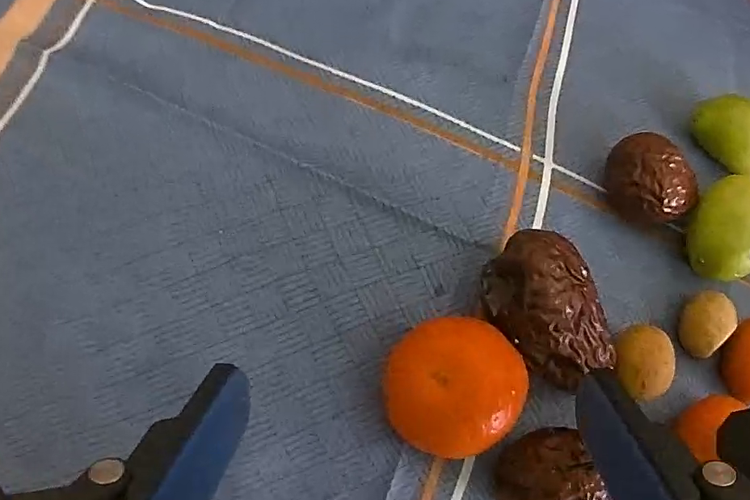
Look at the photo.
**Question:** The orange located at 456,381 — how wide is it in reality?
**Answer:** Something like 38 mm.

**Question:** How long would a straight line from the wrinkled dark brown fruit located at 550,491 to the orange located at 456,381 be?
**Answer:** Approximately 44 mm.

